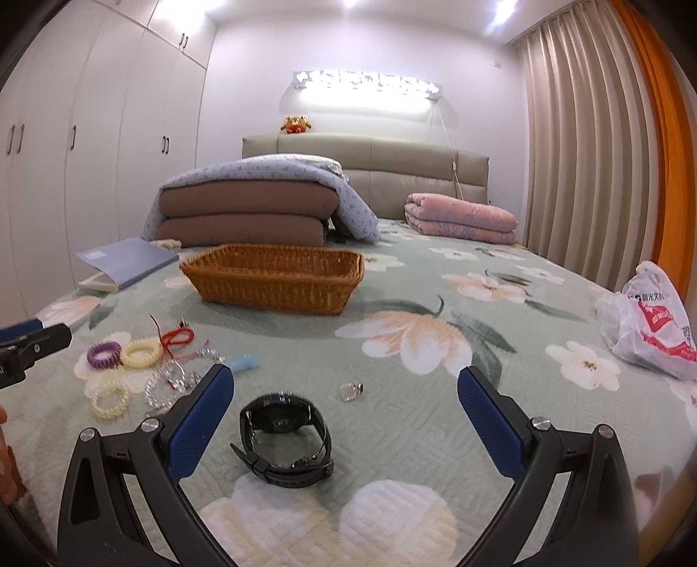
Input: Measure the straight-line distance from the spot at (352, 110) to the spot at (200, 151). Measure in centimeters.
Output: About 133.5 cm.
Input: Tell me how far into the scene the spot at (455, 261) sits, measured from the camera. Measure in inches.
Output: About 31.3 in.
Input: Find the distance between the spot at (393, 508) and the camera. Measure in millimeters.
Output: About 127 mm.
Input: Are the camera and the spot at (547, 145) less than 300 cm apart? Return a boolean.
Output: True
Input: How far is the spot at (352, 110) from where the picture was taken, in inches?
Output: About 70.1 in.
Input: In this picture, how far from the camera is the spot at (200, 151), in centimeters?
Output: About 183.6 cm.
